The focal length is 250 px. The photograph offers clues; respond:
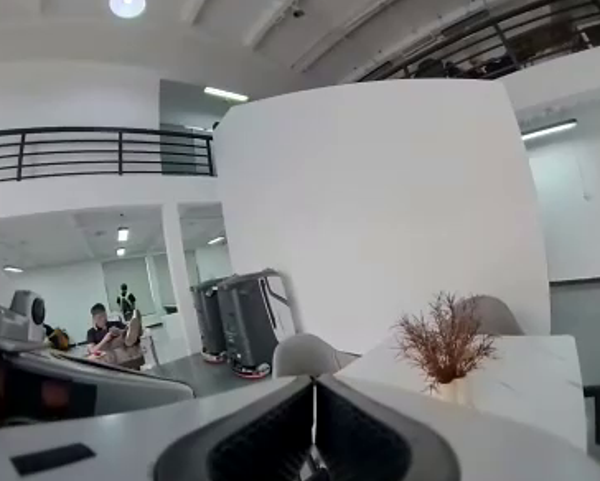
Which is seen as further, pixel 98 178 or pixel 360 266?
pixel 98 178

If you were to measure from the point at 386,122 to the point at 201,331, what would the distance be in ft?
10.98

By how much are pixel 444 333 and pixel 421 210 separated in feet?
4.71

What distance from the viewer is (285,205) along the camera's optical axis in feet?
9.47

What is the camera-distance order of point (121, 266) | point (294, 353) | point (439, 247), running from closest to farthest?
point (294, 353), point (439, 247), point (121, 266)

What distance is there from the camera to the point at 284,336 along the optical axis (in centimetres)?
257.4

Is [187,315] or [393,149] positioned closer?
[393,149]

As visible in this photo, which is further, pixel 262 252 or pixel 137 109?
pixel 137 109

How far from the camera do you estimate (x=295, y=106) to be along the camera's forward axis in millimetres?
2639

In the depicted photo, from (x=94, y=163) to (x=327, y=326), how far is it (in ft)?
13.96

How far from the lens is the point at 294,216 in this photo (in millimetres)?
2787

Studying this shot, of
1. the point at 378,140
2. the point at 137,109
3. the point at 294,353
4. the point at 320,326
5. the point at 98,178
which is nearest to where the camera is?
the point at 294,353

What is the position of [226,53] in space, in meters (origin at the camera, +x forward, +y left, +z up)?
(4.870, 1.674, 4.239)

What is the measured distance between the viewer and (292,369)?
99.8 cm

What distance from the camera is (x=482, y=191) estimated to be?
4.439ft

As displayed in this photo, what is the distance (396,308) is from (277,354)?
1264mm

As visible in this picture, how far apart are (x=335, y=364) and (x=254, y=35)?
6392 millimetres

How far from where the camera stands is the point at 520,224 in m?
1.19

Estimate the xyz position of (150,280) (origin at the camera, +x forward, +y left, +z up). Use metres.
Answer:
(7.914, 5.197, -1.345)

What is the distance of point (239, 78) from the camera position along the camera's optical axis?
544.5cm

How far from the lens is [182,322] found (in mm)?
3653

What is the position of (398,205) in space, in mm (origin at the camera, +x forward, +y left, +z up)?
(1838, -753, 280)

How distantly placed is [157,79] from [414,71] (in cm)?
485.1
